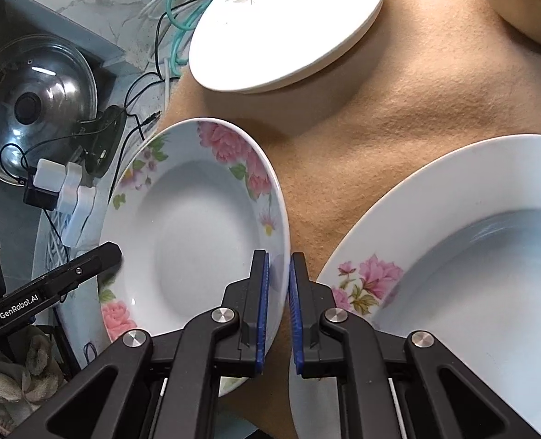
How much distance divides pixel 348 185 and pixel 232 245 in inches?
2.92

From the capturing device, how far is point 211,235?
0.18 meters

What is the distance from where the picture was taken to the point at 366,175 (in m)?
0.14

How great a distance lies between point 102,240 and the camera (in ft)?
0.67

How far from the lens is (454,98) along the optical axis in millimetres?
117

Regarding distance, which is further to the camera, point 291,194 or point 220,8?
point 220,8

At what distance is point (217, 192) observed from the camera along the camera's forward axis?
0.17 metres

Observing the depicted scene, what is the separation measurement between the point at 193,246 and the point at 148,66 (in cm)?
38.5

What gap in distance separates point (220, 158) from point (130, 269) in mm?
119

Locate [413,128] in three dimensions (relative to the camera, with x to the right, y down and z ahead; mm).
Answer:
(77, -47, 133)

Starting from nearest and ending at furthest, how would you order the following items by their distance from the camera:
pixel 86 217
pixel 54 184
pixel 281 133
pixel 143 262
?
1. pixel 281 133
2. pixel 143 262
3. pixel 54 184
4. pixel 86 217

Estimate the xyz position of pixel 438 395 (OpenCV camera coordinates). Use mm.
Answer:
(38, 42, 48)

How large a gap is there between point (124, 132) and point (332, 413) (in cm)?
44.6

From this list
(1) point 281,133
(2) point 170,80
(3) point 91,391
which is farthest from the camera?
(2) point 170,80

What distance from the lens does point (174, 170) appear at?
0.19 metres

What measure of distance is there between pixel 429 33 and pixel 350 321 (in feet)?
0.55

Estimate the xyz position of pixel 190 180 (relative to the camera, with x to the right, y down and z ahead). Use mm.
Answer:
(-55, -26, 188)

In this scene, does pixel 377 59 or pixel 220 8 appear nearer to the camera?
pixel 377 59

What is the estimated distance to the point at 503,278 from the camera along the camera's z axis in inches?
3.75

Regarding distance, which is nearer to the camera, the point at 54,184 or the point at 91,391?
the point at 91,391

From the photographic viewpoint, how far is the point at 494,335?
0.09 m

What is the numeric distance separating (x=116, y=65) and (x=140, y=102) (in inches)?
5.33

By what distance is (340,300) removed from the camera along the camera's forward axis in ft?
0.39
